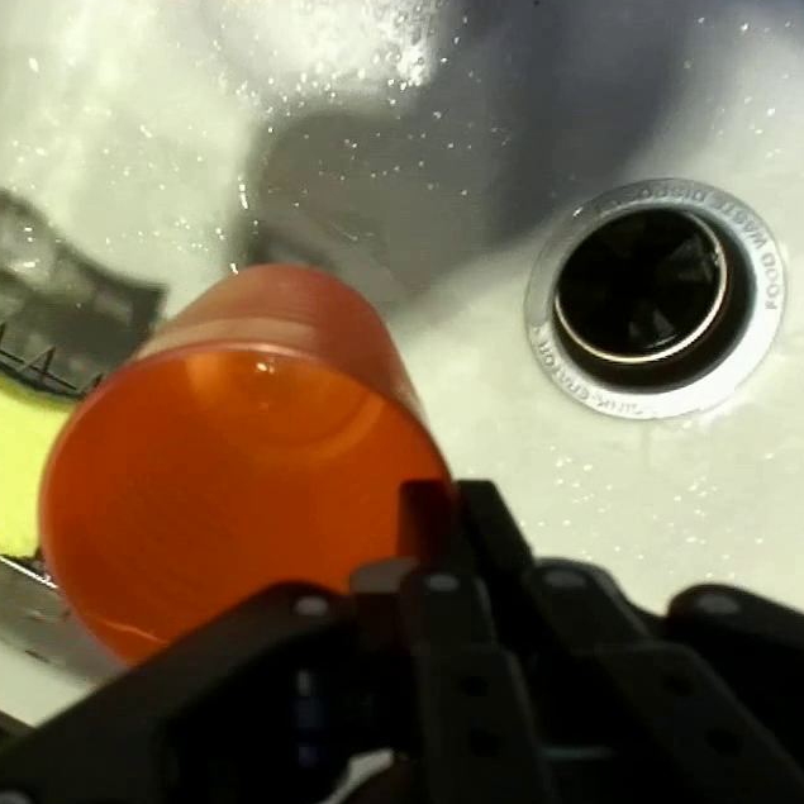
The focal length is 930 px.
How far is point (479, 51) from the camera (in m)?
0.403
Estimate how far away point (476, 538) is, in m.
0.144
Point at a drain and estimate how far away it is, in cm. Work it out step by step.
Position in the image: (659, 276)
Endpoints: (527, 299), (783, 299)
Size in the image = 783 - 527 = 256 px
Physical size ≈ 11.3 cm
Distance from the camera = focal length * physical size / size in the image = 930 * 11.3 / 256 = 41.1 cm
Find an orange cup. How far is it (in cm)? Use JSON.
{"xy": [158, 491], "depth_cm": 20.6}
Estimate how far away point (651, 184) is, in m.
0.414
